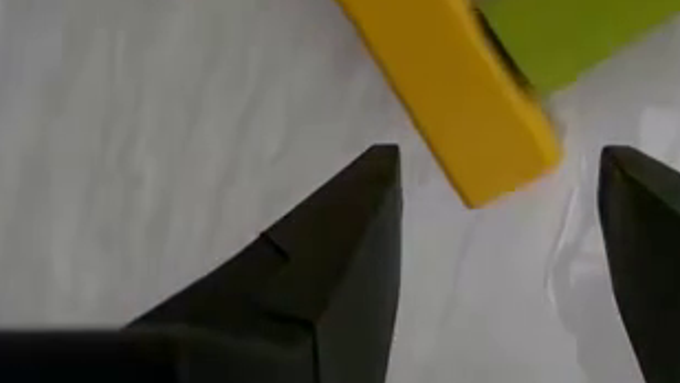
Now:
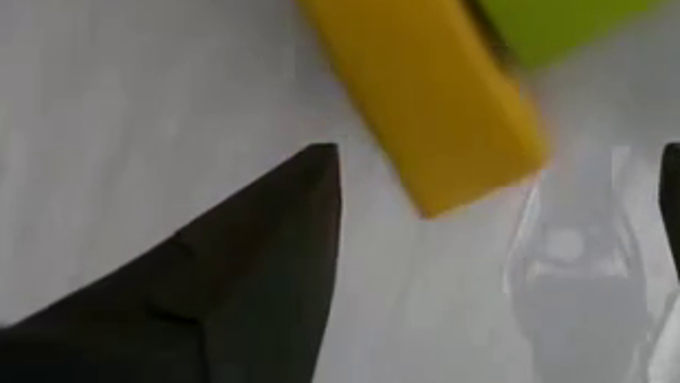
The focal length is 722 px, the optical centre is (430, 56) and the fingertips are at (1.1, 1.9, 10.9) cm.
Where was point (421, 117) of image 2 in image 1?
[463, 130]
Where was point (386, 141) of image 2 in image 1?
[435, 148]
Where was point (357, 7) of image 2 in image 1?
[411, 50]
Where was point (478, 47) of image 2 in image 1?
[503, 75]
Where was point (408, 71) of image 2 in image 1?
[451, 96]
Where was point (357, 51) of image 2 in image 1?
[412, 81]
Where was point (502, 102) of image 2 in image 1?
[524, 118]
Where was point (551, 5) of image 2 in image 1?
[556, 44]
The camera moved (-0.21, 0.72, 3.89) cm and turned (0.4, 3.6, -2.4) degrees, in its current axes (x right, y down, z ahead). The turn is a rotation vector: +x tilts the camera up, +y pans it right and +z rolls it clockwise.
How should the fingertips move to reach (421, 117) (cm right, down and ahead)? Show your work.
Match in image 1: (463, 130)
Lens distortion: small
Corrected for the turn = (463, 130) rotated by (-0.4, -3.6, 2.4) degrees = (414, 135)
Shift in y = 135 - 117 = 18 px
Pixels from centre = 135 - 56 = 79 px
Depth = (focal length * move down - pixels from centre * move ahead) / shift = (722 * 0.72 - 79 * 3.89) / 18 = (519.84 - 307.31) / 18 = 212.53 / 18 = 11.8 cm
Right of the camera = (x - centre x) * depth / focal length = (421 - 430) * 11.8 / 722 = -0.1 cm
Down from the camera = (y - centre y) * depth / focal length = (117 - 56) * 11.8 / 722 = 1.0 cm
Offset = (right, down, depth) - fingertips = (-0.1, 1.0, 11.8) - (1.1, 1.9, 10.9) = (-1.2, -0.9, 0.9) cm
Between the fingers? maybe
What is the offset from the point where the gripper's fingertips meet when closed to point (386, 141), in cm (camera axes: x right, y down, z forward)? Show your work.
Match in image 1: (435, 148)
Lens distortion: small, but there's too little parallax to triangulate reliably
Depth by eye: about 11.7 cm
Right of the camera = (x - centre x) * depth / focal length = (386 - 430) * 11.7 / 722 = -0.7 cm
Down from the camera = (y - centre y) * depth / focal length = (141 - 56) * 11.7 / 722 = 1.4 cm
Offset = (right, down, depth) - fingertips = (-0.7, 1.4, 11.7) - (1.1, 1.9, 10.9) = (-1.8, -0.5, 0.8) cm
Between the fingers? maybe
